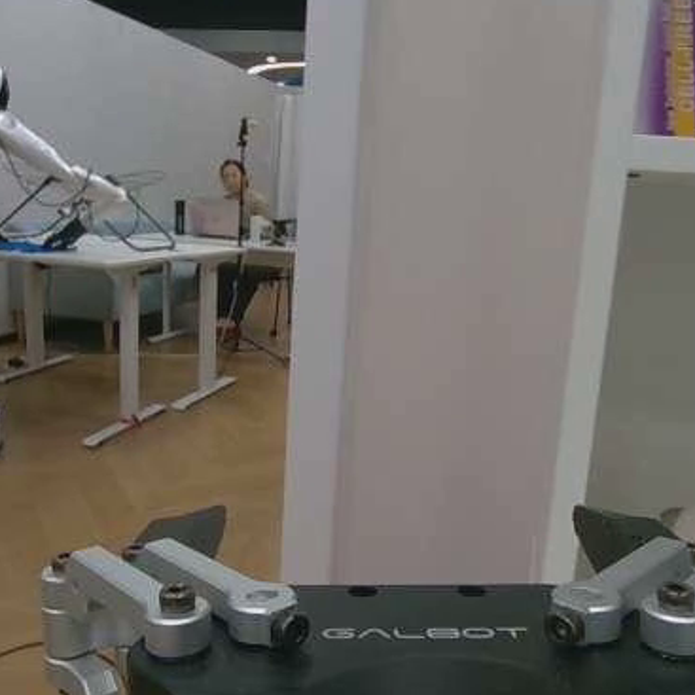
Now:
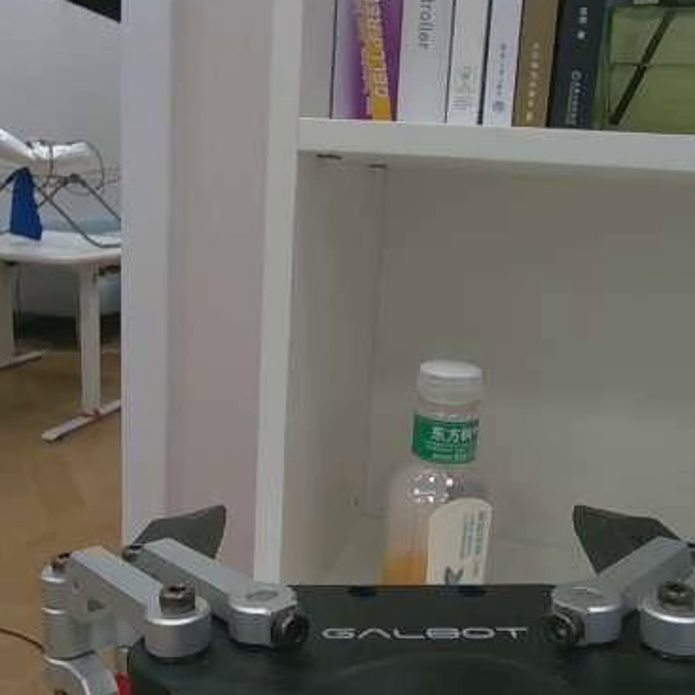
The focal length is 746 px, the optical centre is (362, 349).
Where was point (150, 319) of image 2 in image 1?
[325, 338]
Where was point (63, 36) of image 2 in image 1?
[88, 37]
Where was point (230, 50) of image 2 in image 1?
[426, 55]
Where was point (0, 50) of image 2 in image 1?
[28, 50]
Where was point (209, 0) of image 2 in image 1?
[405, 3]
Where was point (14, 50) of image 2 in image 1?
[41, 50]
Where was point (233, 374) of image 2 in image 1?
[413, 396]
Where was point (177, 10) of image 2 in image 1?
[369, 13]
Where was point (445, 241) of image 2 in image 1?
[662, 260]
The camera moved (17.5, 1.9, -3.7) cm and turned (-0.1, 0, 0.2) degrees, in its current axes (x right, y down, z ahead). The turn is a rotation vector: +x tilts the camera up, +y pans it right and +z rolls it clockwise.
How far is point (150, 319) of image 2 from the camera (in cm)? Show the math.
Same point in image 1: (325, 338)
Lens distortion: small
Without the rotation = (325, 338) rotated by (0.1, 0, -0.2) degrees = (325, 337)
Shift in x = 325 - 150 = 175 px
Pixels from centre = 325 - 362 = -37 px
Depth = (focal length × move right - pixels from centre × move ahead) / shift = (746 × 17.5 - (-37) × (-3.7)) / 175 = (13055 - 136.9) / 175 = 12918.1 / 175 = 73.8 cm
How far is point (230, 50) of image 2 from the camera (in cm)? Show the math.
Same point in image 1: (426, 55)
Lens distortion: small
Without the rotation = (426, 55) rotated by (0.1, 0, -0.2) degrees = (425, 53)
Shift in x = 425 - 230 = 195 px
Pixels from centre = 425 - 362 = 63 px
Depth = (focal length × move right - pixels from centre × move ahead) / shift = (746 × 17.5 - 63 × (-3.7)) / 195 = (13055 - (-233.1)) / 195 = 13288.1 / 195 = 68.1 cm
